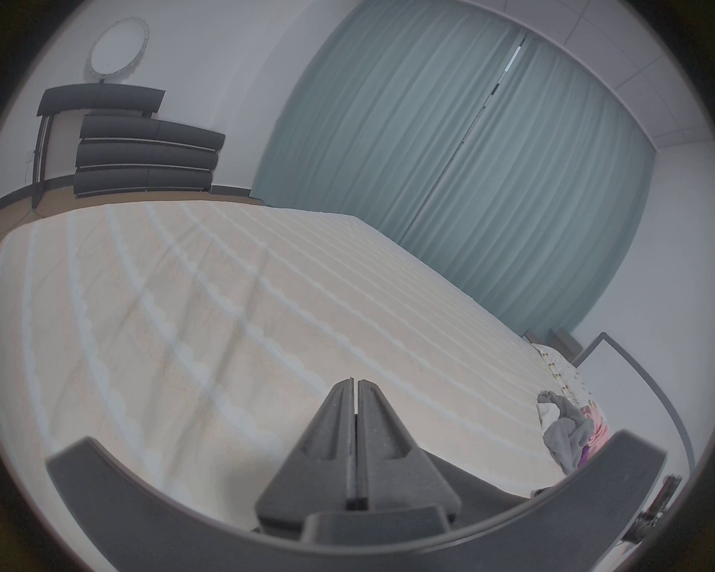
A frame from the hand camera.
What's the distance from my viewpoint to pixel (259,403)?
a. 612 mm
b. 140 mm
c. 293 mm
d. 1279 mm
b
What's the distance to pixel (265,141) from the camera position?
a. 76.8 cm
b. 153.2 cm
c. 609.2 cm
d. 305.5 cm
b
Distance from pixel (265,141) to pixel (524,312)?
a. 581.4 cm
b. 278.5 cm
b
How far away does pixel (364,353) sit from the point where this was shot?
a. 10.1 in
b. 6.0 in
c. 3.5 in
a
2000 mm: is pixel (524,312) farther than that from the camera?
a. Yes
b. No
b
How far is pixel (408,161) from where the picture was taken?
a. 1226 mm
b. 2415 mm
a
